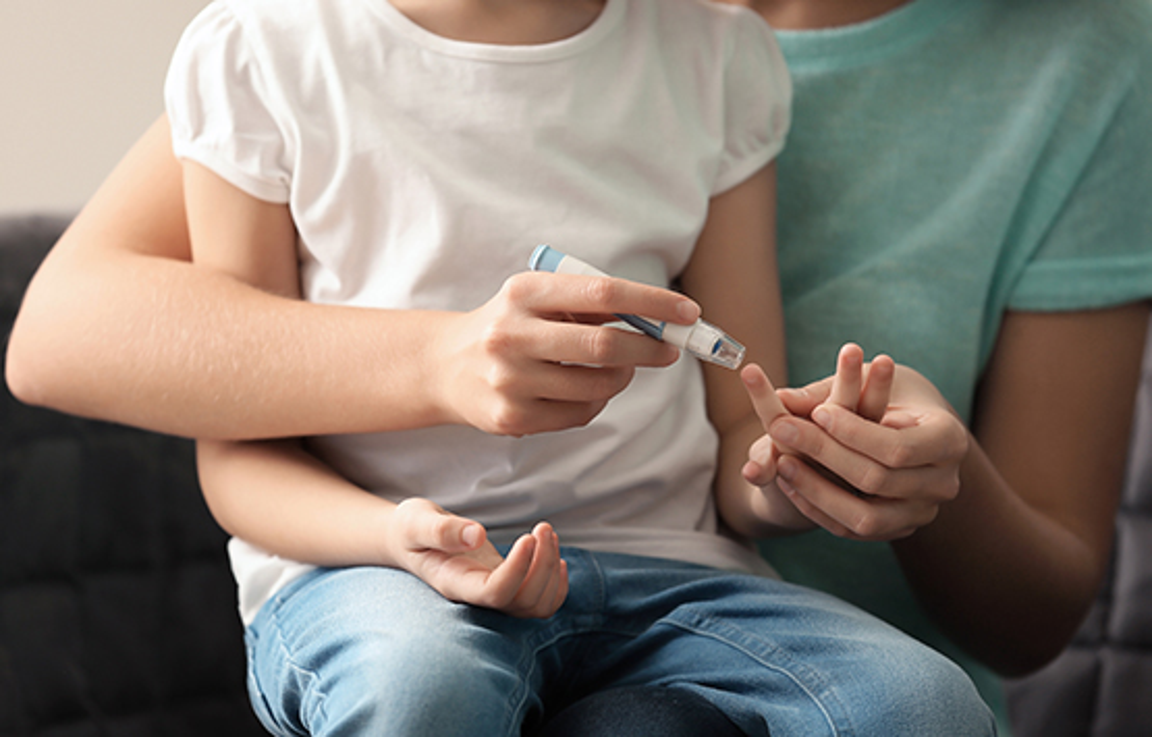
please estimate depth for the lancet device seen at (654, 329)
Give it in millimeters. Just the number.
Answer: 678
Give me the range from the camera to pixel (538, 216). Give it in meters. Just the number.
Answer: 0.804
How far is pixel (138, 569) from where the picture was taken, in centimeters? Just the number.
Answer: 94.7
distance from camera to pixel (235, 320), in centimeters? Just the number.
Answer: 75.7
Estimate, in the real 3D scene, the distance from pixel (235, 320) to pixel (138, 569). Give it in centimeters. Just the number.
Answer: 25.7
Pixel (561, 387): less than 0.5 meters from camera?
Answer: No
